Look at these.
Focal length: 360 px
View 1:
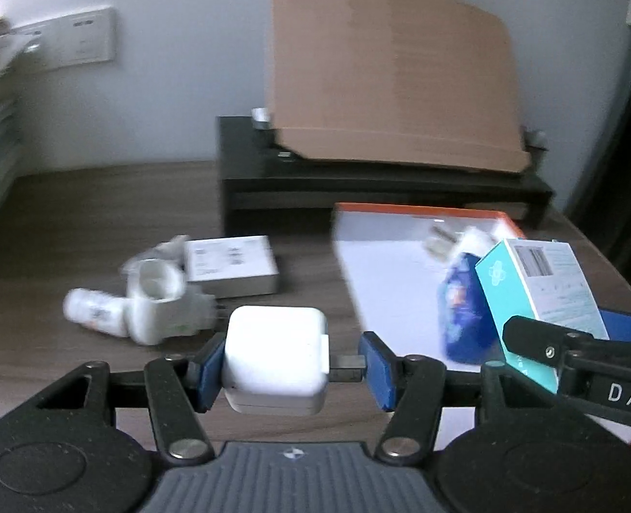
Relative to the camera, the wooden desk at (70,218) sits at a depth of 14.8 in.
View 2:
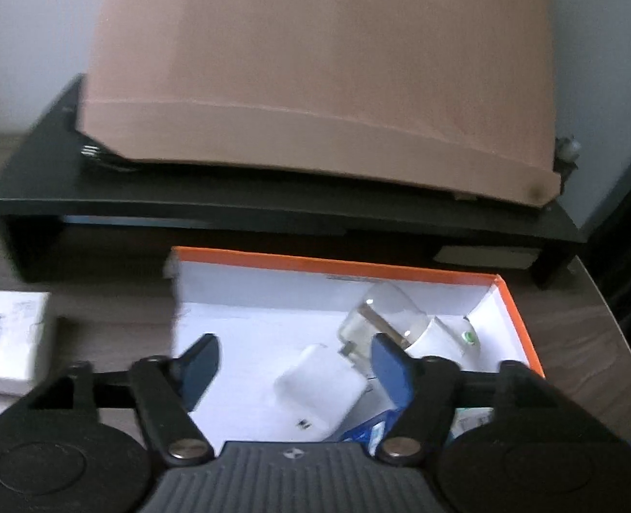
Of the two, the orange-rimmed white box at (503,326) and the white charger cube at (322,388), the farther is the orange-rimmed white box.
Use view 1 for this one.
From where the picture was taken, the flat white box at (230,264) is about 12.6 in away.
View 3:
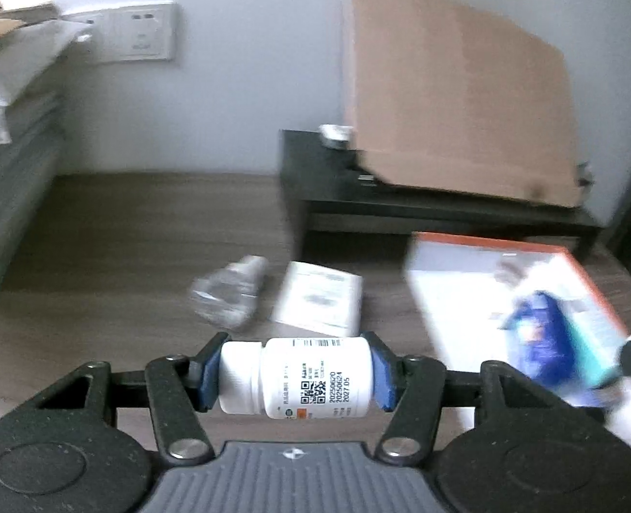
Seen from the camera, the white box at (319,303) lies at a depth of 11.8 in.
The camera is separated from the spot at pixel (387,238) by 17.2 in.
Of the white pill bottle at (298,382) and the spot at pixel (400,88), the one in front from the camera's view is the white pill bottle at (298,382).
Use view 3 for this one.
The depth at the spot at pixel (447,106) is 15.1 in.
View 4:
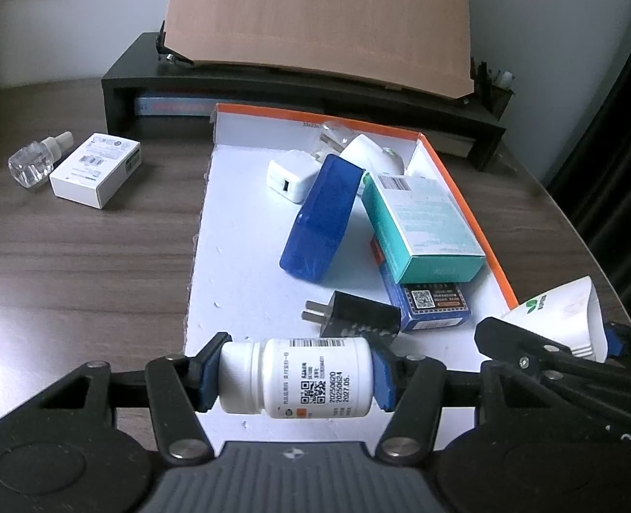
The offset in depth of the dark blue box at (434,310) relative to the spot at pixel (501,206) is -6.6 in.
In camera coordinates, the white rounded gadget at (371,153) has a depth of 12.5 in.
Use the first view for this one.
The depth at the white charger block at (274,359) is 5.1 in.
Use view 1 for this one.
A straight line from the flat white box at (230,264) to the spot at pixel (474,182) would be 12.4 in long.
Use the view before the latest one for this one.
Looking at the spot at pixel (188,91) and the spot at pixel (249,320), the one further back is the spot at pixel (188,91).
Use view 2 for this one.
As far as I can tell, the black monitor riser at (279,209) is 7.6 in from the camera.
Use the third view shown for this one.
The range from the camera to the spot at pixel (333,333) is 10.9 in.
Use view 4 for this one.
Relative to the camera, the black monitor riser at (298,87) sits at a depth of 13.5 in.
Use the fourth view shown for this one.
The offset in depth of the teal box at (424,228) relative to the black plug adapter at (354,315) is 1.7 in.
